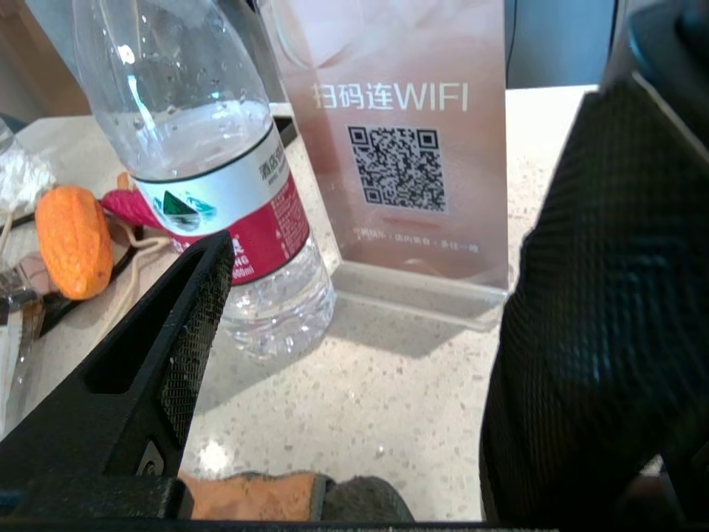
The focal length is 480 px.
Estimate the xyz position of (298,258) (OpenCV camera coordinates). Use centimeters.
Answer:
(-2.6, -0.3, 22.9)

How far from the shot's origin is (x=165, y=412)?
0.087 m

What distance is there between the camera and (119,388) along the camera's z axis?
88mm

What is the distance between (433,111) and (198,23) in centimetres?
9.5

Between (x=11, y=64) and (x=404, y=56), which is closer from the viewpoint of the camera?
(x=404, y=56)

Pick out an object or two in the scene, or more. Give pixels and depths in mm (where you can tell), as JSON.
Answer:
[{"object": "red-labelled water bottle", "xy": [209, 169]}, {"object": "WiFi sign", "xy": [402, 141], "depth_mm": 219}]

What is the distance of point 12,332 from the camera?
0.929 ft

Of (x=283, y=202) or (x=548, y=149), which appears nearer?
(x=283, y=202)

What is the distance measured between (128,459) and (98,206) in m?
0.347

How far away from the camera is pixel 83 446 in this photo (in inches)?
2.73

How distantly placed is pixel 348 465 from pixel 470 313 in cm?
10.1

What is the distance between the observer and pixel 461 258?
25.4 cm

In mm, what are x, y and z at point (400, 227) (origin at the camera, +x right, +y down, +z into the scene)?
(25, -20, 258)

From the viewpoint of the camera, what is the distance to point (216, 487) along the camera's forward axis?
0.191 m

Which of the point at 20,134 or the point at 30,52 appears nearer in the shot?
the point at 20,134

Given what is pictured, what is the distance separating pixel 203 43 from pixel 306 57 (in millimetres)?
52

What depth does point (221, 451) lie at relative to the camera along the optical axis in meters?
0.228

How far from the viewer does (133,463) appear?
0.244ft
